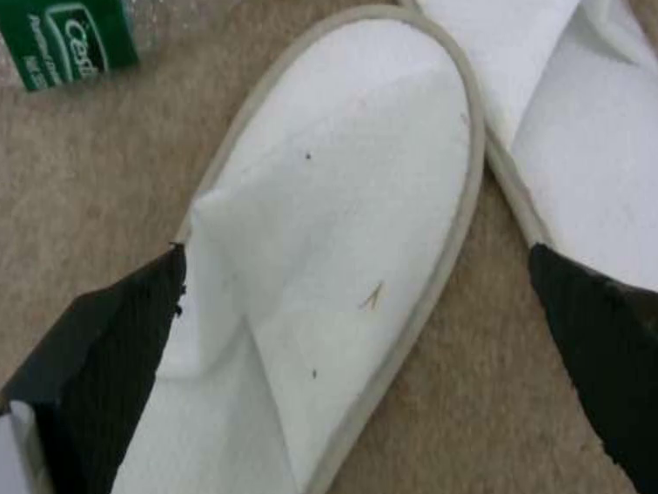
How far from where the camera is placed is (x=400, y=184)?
0.529 feet

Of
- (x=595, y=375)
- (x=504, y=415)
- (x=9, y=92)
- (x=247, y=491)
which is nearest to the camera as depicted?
(x=595, y=375)

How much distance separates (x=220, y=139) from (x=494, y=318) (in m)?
0.14

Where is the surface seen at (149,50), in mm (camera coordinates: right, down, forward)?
(-88, -72, 201)

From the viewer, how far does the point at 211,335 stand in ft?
0.48

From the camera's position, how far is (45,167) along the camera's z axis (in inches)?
7.34

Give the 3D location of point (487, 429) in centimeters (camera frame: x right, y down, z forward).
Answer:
(6.4, 5.6, 16.6)

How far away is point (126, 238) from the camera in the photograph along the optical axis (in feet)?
0.61

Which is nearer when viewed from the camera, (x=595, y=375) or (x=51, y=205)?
(x=595, y=375)

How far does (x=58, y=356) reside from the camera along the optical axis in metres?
0.07

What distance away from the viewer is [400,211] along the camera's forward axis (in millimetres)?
162

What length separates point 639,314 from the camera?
0.08 meters

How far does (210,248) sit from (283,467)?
0.217ft

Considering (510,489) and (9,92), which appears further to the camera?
(9,92)

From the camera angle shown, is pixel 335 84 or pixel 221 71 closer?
pixel 335 84

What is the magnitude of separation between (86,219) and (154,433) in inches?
3.32

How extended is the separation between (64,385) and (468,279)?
154 millimetres

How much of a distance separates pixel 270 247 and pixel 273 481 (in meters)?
0.06

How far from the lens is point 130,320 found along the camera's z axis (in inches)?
3.50

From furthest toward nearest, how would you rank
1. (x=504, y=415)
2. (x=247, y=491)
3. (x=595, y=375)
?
(x=504, y=415), (x=247, y=491), (x=595, y=375)

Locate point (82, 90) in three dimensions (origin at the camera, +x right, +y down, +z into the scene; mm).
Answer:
(-120, -57, 199)

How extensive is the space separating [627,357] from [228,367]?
119 millimetres

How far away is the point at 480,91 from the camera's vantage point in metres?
0.18
